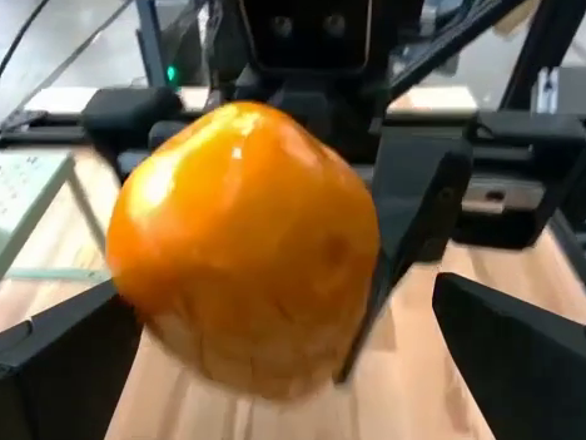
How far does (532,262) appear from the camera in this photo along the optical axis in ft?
1.459

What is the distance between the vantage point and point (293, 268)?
2.88 inches

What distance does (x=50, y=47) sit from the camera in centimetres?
316.0

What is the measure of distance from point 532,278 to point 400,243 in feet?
1.220

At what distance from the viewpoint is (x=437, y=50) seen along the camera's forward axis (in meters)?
0.547

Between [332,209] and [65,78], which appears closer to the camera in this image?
[332,209]

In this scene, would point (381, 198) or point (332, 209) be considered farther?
point (381, 198)

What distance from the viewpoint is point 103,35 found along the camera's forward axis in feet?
11.059

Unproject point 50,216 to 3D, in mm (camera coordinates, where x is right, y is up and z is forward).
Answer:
(-307, 5, 486)

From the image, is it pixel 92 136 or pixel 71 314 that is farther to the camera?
pixel 92 136

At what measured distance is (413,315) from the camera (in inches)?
15.40

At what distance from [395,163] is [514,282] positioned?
35.2 centimetres

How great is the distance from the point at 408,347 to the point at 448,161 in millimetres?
271

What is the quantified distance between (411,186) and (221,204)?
0.082 metres

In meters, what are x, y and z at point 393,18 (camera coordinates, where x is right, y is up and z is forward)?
(0.034, 0.068, 0.142)

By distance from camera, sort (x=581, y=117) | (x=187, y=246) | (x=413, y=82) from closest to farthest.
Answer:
(x=187, y=246) < (x=413, y=82) < (x=581, y=117)

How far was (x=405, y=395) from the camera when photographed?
334mm

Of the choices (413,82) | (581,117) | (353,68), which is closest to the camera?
(353,68)

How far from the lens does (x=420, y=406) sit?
32.7 centimetres

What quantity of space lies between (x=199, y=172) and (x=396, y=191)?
0.080m

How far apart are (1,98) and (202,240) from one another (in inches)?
126.26

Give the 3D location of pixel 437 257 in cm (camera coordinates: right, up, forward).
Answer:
(5.6, -1.5, 16.5)

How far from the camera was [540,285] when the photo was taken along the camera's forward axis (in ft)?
1.383
